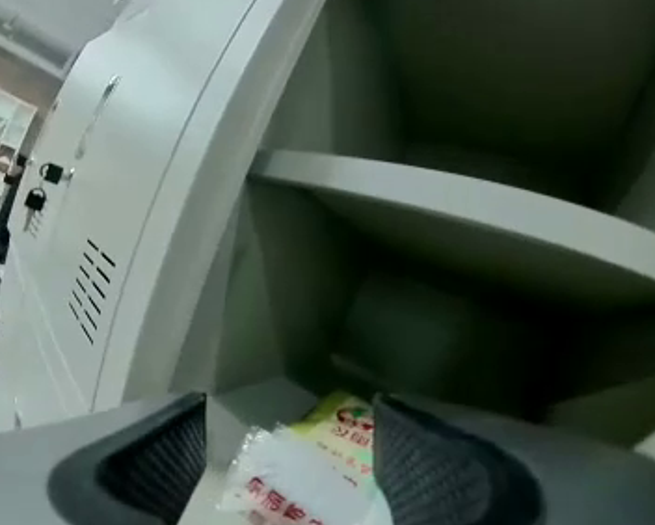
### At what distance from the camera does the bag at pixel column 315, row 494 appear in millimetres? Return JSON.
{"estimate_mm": 112}

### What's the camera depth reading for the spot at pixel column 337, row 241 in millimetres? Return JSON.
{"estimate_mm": 361}

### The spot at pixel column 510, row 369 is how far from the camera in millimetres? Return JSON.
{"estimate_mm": 389}

